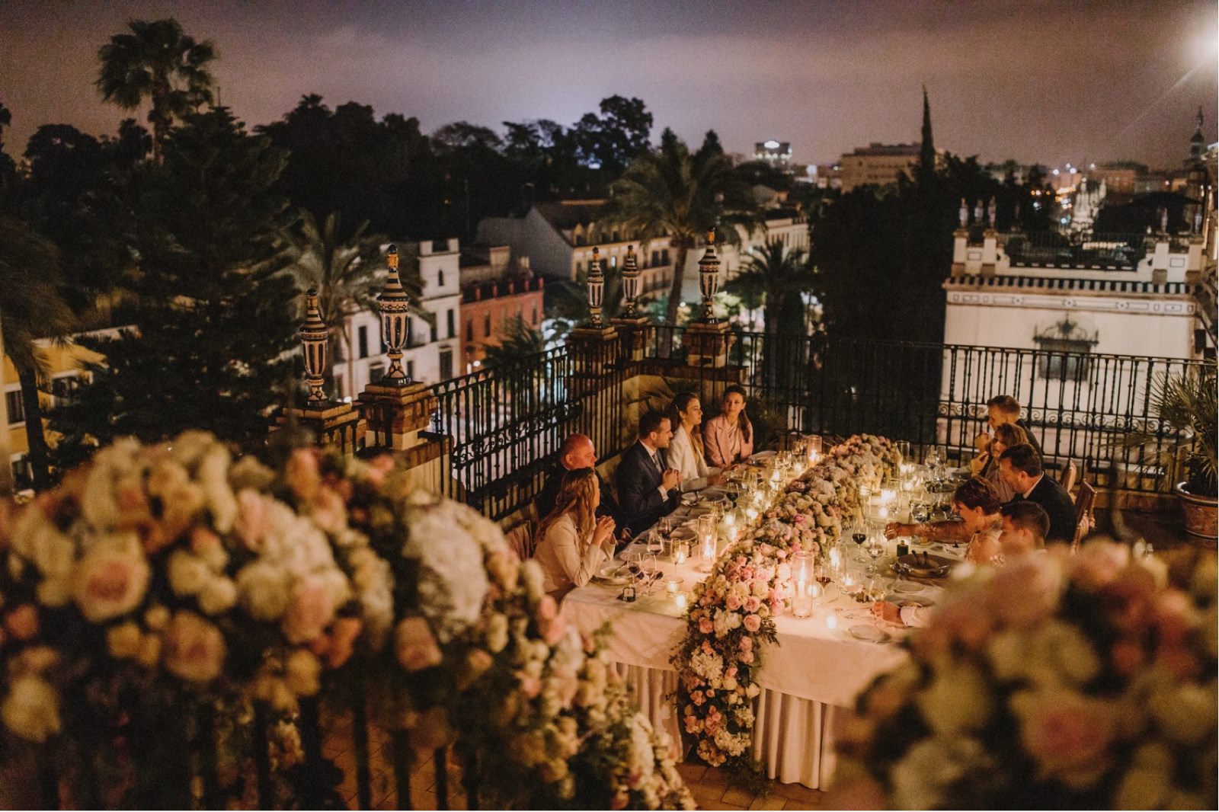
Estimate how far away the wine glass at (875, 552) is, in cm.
517.6
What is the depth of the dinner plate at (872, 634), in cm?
427.0
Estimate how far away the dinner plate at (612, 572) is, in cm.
488.7
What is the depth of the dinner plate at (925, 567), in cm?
489.1
